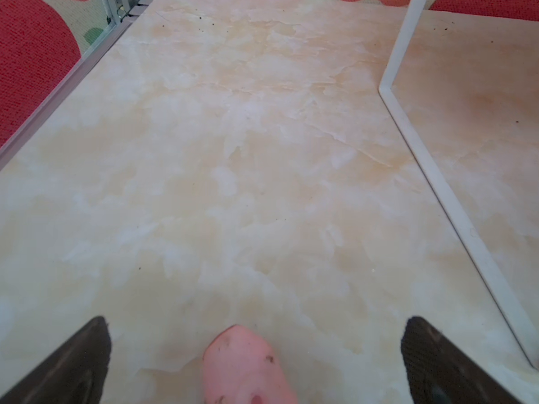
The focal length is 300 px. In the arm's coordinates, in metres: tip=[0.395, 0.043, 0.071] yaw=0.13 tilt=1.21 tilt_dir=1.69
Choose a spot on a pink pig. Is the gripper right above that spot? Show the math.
Pink pig: pixel (248, 384)
Spot straight below the gripper: (256, 356)
Offset right in the picture ~ -0.003 m
Offset up in the picture ~ -0.009 m
Picture right, in the arm's axes = (cos(yaw), sin(yaw)) = (cos(0.13), sin(0.13)) = (0.992, 0.130)
Picture up, in the arm's axes = (-sin(yaw), cos(yaw)) = (-0.130, 0.992)
Move = offset right * picture right + offset up * picture up = -0.003 * (0.992, 0.130) + (-0.009) * (-0.130, 0.992) = (-0.002, -0.009) m
New position = tip + move = (0.395, 0.043) + (-0.002, -0.009) = (0.393, 0.034) m
Distance to move = sqrt((-0.002)**2 + (-0.009)**2) = 0.009 m
Lined up (within 0.02 m)? 0.009 < 0.02, so yes
